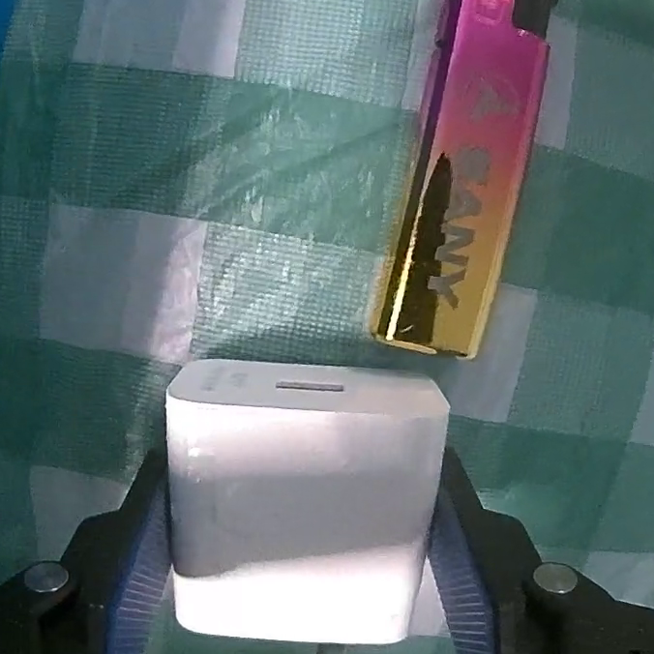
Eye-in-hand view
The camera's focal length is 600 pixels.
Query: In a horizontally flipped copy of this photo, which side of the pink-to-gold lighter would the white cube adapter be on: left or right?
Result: right
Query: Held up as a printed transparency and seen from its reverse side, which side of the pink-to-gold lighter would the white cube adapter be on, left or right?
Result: right
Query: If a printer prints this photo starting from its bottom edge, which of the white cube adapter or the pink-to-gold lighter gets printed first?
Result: the white cube adapter
